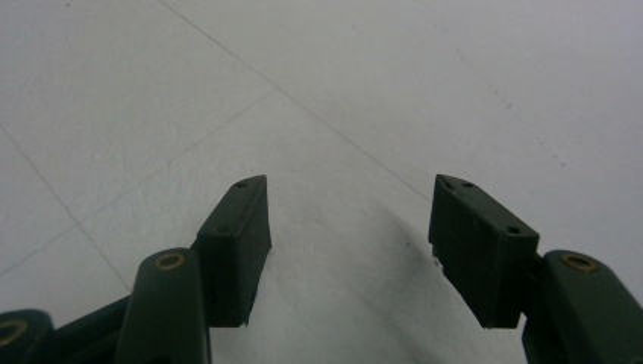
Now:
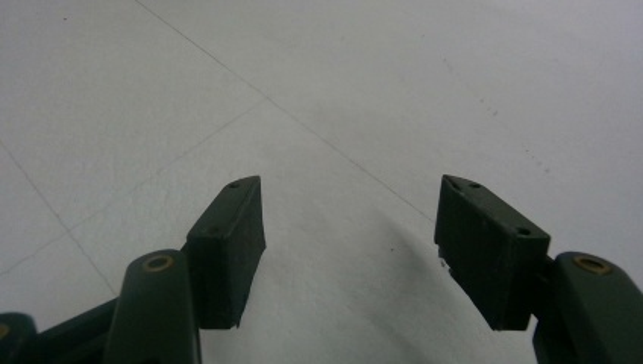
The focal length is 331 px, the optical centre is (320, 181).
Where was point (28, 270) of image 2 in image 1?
[39, 263]
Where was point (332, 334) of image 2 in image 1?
[349, 329]
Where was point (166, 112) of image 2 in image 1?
[174, 102]
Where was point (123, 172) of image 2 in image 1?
[132, 163]
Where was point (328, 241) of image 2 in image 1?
[342, 235]
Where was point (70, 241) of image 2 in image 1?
[81, 234]
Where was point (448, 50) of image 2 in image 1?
[461, 40]
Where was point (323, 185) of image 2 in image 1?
[337, 178]
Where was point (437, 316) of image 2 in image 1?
[454, 311]
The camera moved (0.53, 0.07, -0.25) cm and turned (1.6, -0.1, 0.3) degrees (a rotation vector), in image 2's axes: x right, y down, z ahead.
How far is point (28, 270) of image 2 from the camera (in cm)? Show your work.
Match in image 1: (39, 263)
Lens distortion: small
With the camera's turn undone = (39, 263) rotated by (-1.6, 0.1, -0.3) degrees = (38, 274)
Disparity in x = 38 - 28 = 10 px
Pixels from centre = 38 - 320 = -282 px
Depth = (focal length * move right - pixels from centre * move ahead) / disparity = (331 * 0.53 - (-282) * (-0.25)) / 10 = (175.43 - 70.5) / 10 = 104.93 / 10 = 10.5 cm
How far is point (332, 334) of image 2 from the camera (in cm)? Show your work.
Match in image 1: (349, 329)
Lens distortion: small
With the camera's turn undone = (349, 329) rotated by (-1.6, 0.1, -0.3) degrees = (351, 340)
Disparity in x = 351 - 332 = 19 px
Pixels from centre = 351 - 320 = 31 px
Depth = (focal length * move right - pixels from centre * move ahead) / disparity = (331 * 0.53 - 31 * (-0.25)) / 19 = (175.43 - (-7.75)) / 19 = 183.18 / 19 = 9.6 cm
